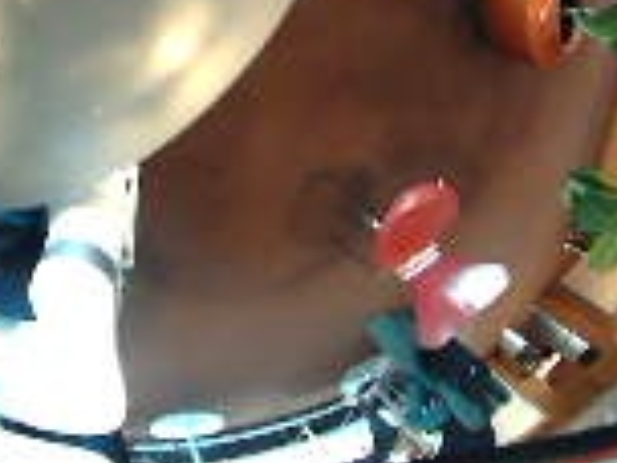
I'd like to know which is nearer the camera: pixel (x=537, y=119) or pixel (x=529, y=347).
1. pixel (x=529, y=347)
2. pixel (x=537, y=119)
2.
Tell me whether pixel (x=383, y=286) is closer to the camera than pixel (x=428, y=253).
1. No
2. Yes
1.
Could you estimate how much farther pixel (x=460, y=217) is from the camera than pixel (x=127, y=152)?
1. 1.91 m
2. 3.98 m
1.
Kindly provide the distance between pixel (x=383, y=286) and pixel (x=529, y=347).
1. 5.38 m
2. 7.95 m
1.
